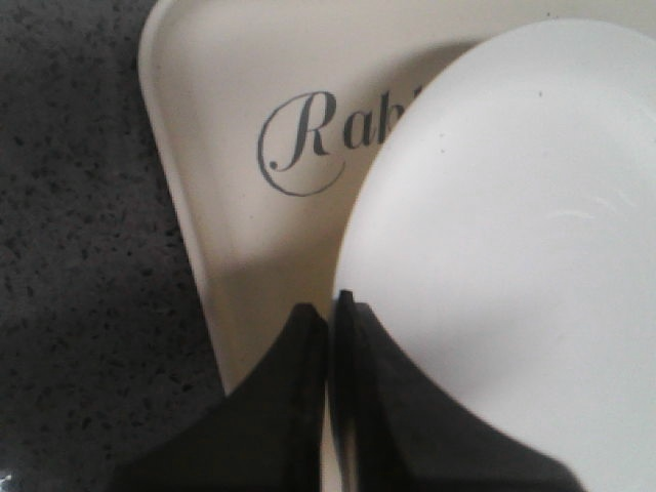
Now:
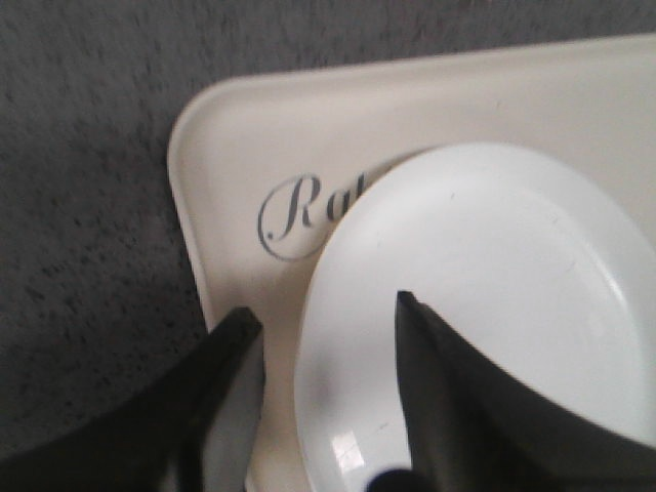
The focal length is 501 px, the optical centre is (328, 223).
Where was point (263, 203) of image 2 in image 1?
[264, 125]
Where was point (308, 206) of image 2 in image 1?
[320, 129]
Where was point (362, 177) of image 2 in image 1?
[387, 93]
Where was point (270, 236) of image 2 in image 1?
[273, 166]
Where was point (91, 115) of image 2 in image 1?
[36, 5]
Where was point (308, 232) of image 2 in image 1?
[321, 161]
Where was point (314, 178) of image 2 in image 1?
[327, 94]
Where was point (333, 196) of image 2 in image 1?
[352, 116]
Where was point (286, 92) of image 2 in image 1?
out of view
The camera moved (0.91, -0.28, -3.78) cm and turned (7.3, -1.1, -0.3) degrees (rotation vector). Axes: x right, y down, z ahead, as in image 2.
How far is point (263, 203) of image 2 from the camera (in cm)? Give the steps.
Match in image 1: (264, 125)
Lens distortion: small
With the camera's turn undone = (264, 125) rotated by (-7.3, 1.1, 0.3) degrees = (275, 190)
Disparity in y = 190 - 203 = -13 px
Pixels from centre = 190 - 223 = -33 px
Depth = (focal length * move down - pixels from centre * move ahead) / disparity = (501 * (-0.28) - (-33) * (-3.78)) / (-13) = (-140.28 - 124.74) / (-13) = -265.02 / (-13) = 20.4 cm
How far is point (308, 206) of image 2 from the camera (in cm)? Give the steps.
Match in image 1: (320, 129)
Lens distortion: small
With the camera's turn undone = (320, 129) rotated by (-7.3, 1.1, 0.3) degrees = (330, 194)
Disparity in x = 330 - 308 = 22 px
Pixels from centre = 330 - 328 = 2 px
Depth = (focal length * move right - pixels from centre * move ahead) / disparity = (501 * 0.91 - 2 * (-3.78)) / 22 = (455.91 - (-7.56)) / 22 = 463.47 / 22 = 21.1 cm
